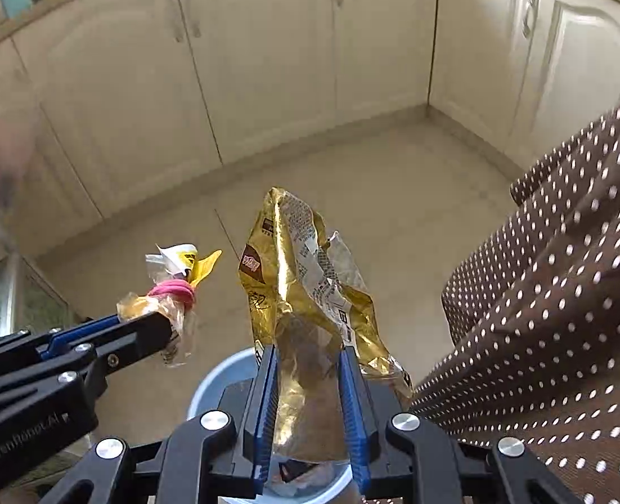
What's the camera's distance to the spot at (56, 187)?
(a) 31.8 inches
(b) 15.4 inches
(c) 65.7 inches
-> (a) 31.8 inches
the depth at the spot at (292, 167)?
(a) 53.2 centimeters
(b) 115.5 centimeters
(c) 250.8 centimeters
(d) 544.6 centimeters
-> (b) 115.5 centimeters
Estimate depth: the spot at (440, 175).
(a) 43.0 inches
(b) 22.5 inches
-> (a) 43.0 inches
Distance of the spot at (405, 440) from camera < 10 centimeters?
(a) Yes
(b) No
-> (a) Yes
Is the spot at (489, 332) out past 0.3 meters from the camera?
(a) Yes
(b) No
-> (b) No
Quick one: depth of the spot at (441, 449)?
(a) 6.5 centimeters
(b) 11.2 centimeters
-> (a) 6.5 centimeters
